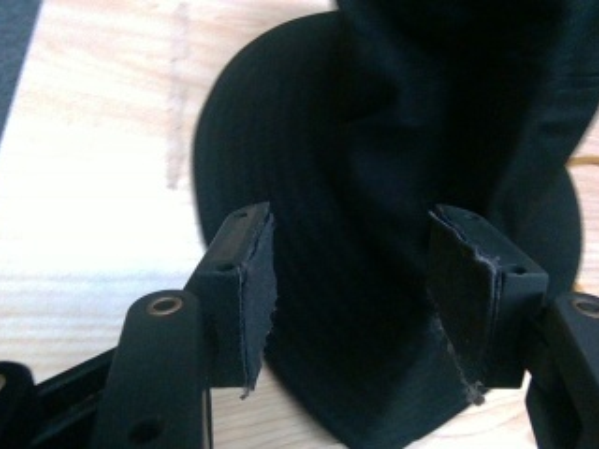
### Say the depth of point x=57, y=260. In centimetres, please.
18.6 centimetres

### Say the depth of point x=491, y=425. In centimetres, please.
19.1 centimetres

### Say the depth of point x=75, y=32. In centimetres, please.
25.1 centimetres

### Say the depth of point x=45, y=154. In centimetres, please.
20.9 centimetres

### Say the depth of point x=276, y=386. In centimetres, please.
18.0 centimetres

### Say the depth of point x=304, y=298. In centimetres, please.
19.3 centimetres

